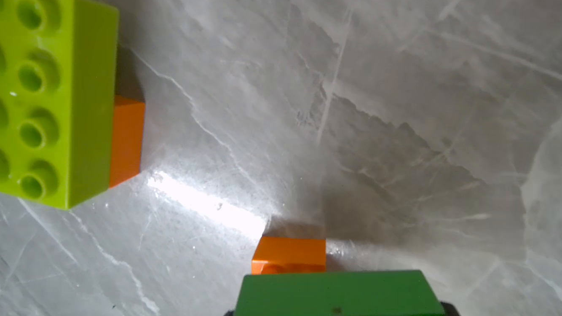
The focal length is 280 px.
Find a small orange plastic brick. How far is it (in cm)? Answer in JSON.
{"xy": [282, 254], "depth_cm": 12.3}
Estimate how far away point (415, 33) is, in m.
0.113
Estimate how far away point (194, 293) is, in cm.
14.9
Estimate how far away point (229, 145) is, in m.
0.127
